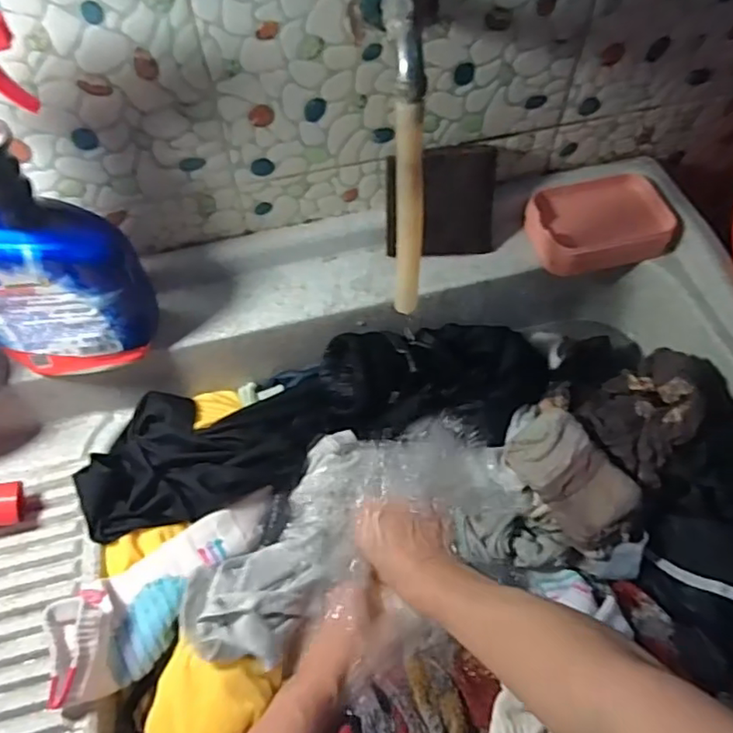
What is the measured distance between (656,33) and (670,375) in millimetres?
285

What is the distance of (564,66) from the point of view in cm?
51.1

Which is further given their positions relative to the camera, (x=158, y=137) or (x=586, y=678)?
(x=158, y=137)

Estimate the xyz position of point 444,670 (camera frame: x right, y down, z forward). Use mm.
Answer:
(60, 235, 469)

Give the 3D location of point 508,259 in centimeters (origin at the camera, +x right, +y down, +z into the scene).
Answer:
(13.7, -10.3, 58.5)

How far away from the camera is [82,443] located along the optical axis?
1.885 feet

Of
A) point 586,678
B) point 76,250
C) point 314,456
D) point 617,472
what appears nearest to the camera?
point 586,678

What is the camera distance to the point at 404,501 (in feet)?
1.76

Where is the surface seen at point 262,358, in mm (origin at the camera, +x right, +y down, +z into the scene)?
(-100, -8, 589)

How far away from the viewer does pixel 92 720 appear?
1.410 feet

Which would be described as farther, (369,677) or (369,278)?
(369,278)

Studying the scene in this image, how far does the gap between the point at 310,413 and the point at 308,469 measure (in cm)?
6.1

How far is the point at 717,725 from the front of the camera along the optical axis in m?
0.28

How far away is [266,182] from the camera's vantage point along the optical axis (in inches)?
21.04

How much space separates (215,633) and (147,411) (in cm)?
20.6

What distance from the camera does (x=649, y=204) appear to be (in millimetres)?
573

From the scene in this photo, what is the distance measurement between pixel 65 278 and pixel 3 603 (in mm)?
267

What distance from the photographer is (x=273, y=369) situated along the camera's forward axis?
60.6cm

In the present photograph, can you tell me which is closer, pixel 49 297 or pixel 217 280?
pixel 49 297

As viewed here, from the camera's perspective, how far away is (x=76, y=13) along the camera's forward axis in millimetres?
387

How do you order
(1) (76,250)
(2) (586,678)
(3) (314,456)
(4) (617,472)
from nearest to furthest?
(2) (586,678), (1) (76,250), (4) (617,472), (3) (314,456)

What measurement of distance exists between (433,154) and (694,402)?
0.30m

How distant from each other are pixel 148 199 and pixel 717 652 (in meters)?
0.58
